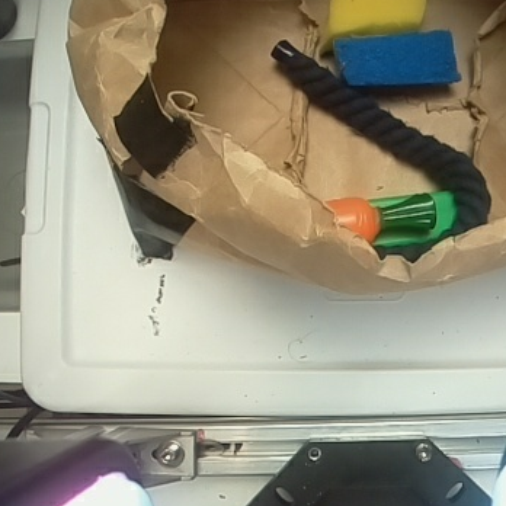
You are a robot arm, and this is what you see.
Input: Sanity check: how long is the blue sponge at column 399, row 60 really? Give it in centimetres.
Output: About 6.8 cm, I think.
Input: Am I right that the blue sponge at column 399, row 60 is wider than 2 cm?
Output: Yes.
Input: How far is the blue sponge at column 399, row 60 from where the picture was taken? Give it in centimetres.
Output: I'd estimate 26.5 cm.
